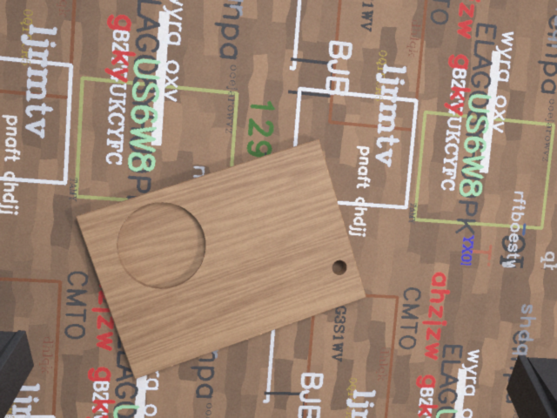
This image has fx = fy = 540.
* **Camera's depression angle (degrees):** 81
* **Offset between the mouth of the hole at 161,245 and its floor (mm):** 5
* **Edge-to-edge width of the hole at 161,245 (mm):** 47
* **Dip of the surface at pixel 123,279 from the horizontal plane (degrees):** 0
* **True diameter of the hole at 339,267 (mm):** 9
